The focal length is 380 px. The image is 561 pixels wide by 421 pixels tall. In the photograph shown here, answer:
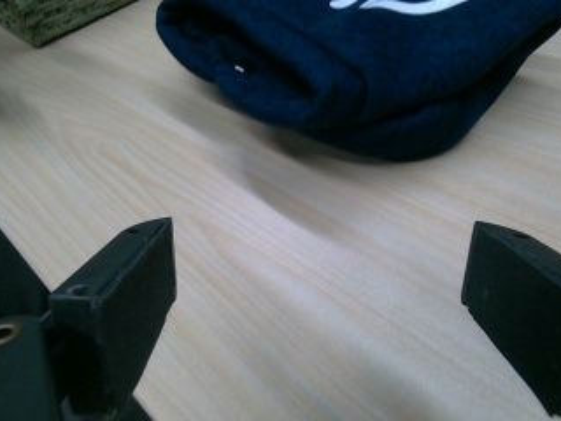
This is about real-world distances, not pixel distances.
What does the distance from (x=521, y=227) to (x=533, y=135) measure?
0.198 ft

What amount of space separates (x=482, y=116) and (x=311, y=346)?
0.501 ft

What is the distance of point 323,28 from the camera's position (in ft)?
0.623

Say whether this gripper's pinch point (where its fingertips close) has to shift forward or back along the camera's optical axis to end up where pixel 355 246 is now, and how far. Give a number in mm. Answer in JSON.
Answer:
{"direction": "forward", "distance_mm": 50}

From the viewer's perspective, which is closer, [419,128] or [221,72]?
[419,128]

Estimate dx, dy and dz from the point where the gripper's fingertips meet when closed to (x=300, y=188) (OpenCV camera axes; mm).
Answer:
(1, -17, 77)

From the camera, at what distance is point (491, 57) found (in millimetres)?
172

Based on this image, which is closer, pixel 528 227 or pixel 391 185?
pixel 528 227

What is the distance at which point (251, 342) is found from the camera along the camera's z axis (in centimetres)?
14.2

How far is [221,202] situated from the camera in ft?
0.626

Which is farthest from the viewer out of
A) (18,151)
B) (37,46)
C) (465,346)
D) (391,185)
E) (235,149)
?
(37,46)

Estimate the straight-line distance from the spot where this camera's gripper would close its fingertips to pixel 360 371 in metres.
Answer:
0.055

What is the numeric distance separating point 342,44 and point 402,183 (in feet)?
0.230

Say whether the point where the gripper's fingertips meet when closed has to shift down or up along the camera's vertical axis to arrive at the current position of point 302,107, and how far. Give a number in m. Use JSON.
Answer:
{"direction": "up", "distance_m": 0.049}

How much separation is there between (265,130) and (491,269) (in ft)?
0.526

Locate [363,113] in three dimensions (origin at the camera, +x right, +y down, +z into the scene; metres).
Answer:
(0.036, -0.042, 0.164)

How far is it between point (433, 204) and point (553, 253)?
0.313ft

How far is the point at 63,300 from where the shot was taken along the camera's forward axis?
6.1 cm

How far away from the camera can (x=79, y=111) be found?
27.0 centimetres

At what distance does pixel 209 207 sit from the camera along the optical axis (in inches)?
7.48

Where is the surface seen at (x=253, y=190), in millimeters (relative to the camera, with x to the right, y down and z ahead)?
(-14, -10, 193)

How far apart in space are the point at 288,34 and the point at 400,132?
0.073m

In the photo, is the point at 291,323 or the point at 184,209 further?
the point at 184,209

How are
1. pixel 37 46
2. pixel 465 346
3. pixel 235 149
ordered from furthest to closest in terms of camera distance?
1. pixel 37 46
2. pixel 235 149
3. pixel 465 346

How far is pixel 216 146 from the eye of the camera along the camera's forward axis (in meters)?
0.220

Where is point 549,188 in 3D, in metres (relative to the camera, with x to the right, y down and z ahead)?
(0.118, -0.010, 0.166)

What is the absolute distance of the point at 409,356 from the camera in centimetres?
13.0
